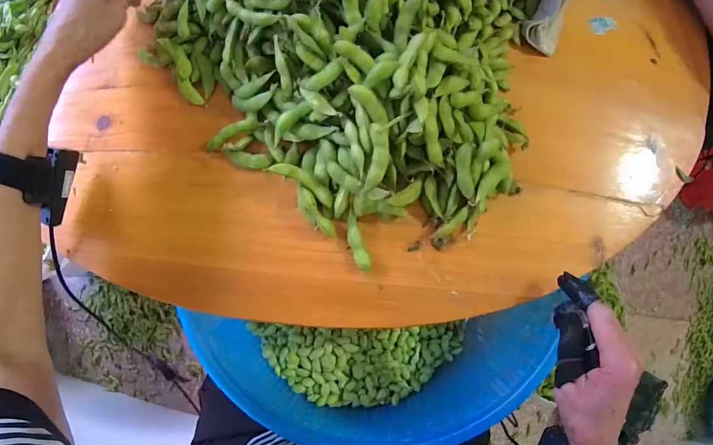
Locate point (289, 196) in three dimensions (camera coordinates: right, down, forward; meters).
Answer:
(-0.054, -0.021, 0.316)

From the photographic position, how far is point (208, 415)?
1.639ft

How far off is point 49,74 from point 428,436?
0.456m

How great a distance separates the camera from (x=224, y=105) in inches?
12.78

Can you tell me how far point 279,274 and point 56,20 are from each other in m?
0.285

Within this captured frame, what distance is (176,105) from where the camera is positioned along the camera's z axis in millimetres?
325

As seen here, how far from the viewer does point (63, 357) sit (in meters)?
0.973

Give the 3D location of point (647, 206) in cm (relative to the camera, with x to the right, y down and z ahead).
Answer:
(31.1, -2.2, 33.7)

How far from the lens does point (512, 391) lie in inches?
13.43

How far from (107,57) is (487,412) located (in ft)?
1.741

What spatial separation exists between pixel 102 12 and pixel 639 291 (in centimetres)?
162.0

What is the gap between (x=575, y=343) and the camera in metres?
0.272

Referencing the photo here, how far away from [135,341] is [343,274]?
3.239ft

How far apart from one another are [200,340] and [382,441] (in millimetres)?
207

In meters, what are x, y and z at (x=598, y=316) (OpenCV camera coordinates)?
(0.189, 0.067, 0.257)

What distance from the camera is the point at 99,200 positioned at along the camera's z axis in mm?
310

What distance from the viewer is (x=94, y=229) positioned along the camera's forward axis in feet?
0.997

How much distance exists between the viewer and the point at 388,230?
31.7cm
